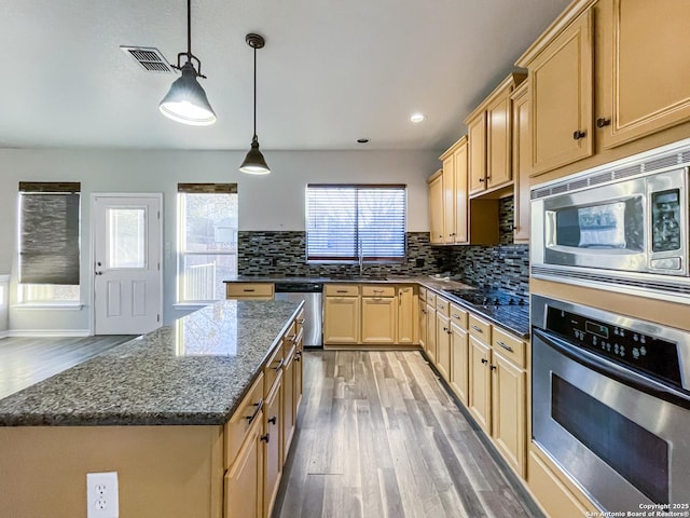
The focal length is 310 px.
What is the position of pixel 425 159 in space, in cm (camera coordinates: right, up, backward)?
(117, 146, -446)

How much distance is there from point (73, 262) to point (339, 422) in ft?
15.2

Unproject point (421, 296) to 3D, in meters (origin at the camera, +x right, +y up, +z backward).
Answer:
(0.95, -0.46, -3.80)

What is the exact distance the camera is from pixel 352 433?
217 centimetres

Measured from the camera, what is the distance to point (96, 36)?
2.12 m

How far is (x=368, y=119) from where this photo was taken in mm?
3387

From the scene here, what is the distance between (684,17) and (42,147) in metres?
6.41

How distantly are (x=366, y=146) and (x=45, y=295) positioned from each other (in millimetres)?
5177

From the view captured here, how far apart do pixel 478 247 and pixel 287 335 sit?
2.64 meters

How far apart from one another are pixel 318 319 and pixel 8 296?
455 cm

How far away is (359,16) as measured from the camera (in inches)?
75.4

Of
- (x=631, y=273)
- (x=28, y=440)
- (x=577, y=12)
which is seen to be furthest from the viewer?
(x=577, y=12)

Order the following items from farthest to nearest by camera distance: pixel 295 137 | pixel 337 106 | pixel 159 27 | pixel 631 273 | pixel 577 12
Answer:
pixel 295 137
pixel 337 106
pixel 159 27
pixel 577 12
pixel 631 273

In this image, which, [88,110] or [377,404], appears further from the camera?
[88,110]

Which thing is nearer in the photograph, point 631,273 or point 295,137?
point 631,273

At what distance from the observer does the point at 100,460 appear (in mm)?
768

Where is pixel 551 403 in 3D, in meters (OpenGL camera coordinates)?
(0.91, -0.64, -1.35)

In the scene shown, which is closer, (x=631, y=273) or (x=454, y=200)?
(x=631, y=273)

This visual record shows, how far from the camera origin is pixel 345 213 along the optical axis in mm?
4484

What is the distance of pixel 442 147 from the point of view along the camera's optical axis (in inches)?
170

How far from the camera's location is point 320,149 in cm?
442

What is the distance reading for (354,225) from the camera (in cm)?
448

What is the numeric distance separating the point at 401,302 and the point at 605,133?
2960mm
